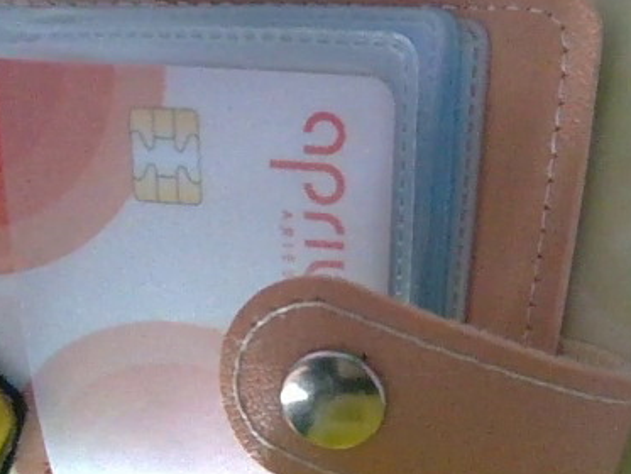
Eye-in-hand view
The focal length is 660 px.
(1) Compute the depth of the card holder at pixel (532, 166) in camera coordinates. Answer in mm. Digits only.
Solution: 73
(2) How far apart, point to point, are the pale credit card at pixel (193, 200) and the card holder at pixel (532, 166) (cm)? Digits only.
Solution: 4
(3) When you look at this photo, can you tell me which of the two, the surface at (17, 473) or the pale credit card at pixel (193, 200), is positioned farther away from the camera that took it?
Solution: surface at (17, 473)
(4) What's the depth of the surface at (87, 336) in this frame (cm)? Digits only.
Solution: 9
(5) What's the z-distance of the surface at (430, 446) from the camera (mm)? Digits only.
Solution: 68
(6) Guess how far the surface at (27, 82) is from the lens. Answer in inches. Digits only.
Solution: 3
